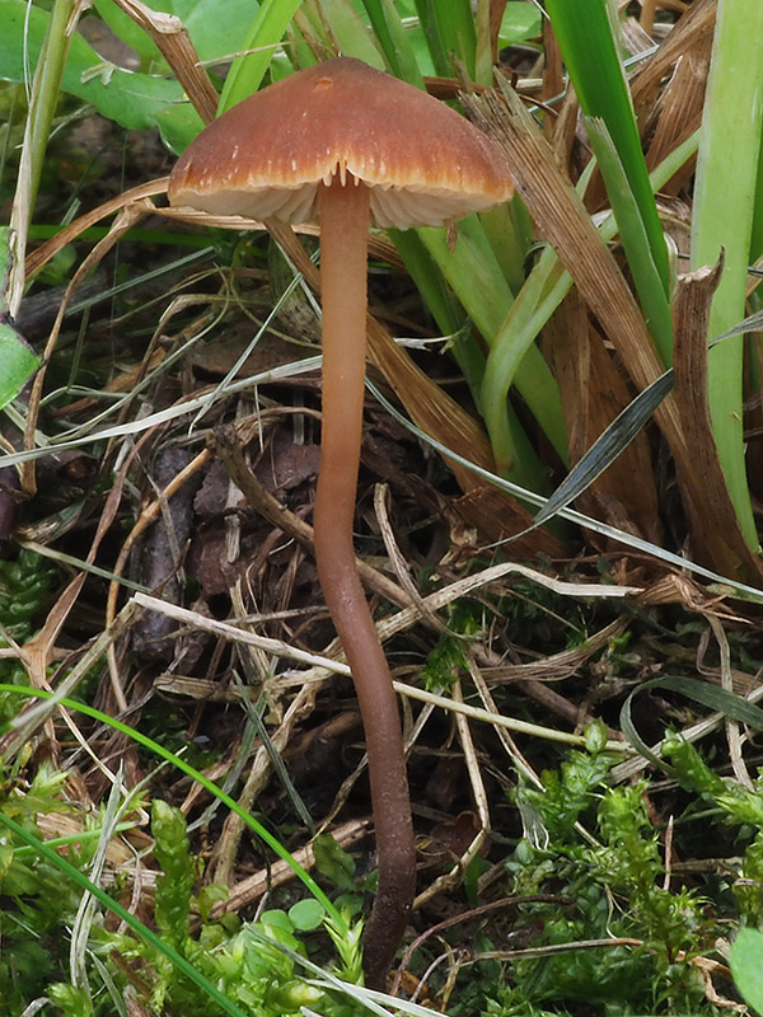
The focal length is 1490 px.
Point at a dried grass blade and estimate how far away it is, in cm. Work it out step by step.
Pixel: (577, 244)
Endpoints: (490, 95), (684, 465)
Span in the image = sqrt((684 - 490)^2 + (465 - 95)^2) = 418 px
True span ≈ 4.0 cm
Depth = focal length * true span / span in the image = 1490 * 4.0 / 418 = 14.3 cm
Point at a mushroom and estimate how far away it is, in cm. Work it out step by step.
Pixel: (346, 184)
Endpoints: (333, 64), (378, 985)
Span in the image = sqrt((378 - 333)^2 + (985 - 64)^2) = 922 px
True span ≈ 8.3 cm
Depth = focal length * true span / span in the image = 1490 * 8.3 / 922 = 13.4 cm
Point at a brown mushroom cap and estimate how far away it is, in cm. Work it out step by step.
Pixel: (342, 144)
Endpoints: (185, 151), (500, 156)
Span in the image = sqrt((500 - 185)^2 + (156 - 151)^2) = 315 px
True span ≈ 2.7 cm
Depth = focal length * true span / span in the image = 1490 * 2.7 / 315 = 12.8 cm
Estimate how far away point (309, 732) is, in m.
0.16
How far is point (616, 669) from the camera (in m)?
0.15
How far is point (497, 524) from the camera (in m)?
0.16
